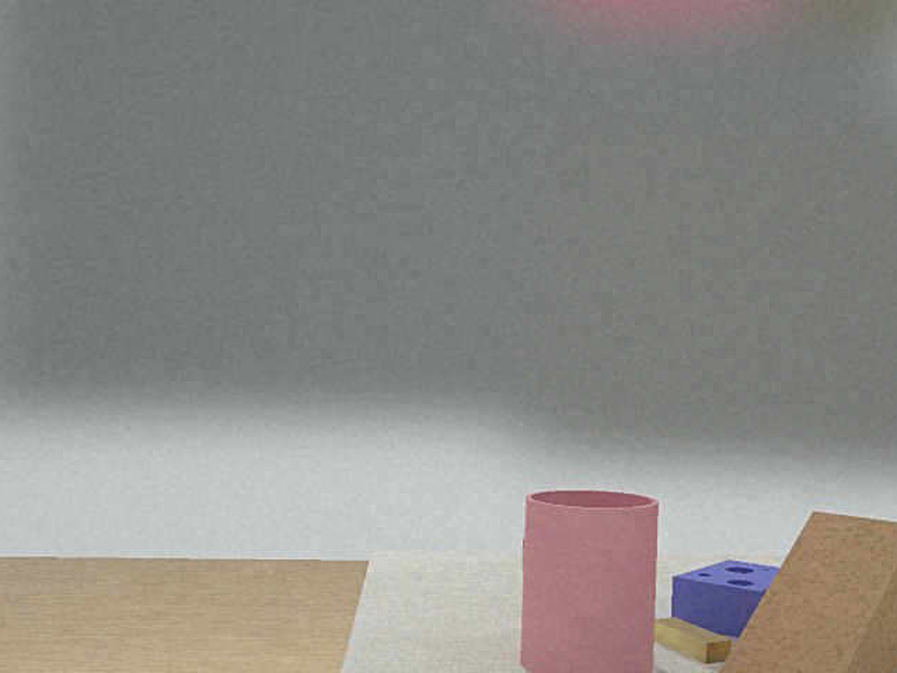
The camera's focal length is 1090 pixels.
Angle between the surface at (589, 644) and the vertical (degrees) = 0
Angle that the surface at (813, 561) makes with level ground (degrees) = 36
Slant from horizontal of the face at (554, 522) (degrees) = 90
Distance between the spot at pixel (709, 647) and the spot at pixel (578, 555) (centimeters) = 11.7
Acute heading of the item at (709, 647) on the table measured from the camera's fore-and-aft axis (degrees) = 23
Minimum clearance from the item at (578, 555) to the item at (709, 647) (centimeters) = 2.8
